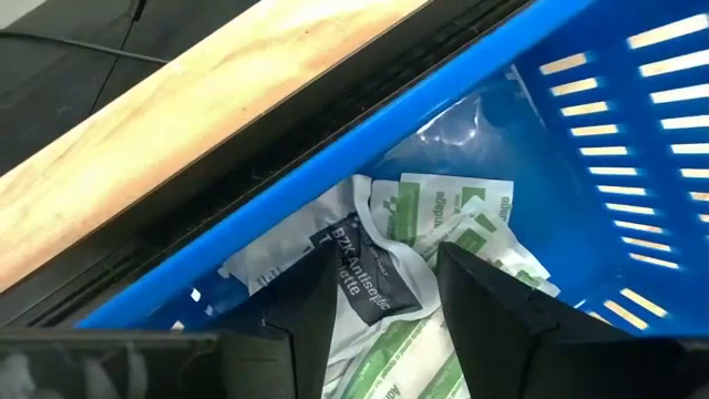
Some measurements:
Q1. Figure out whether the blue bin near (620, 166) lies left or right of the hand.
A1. right

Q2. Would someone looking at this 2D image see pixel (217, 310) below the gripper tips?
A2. Yes.

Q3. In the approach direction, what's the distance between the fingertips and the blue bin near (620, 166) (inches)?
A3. About 0.3 in along the axis.

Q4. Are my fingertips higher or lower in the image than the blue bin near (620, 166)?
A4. In the image, the fingertips appear lower than the blue bin near (620, 166).

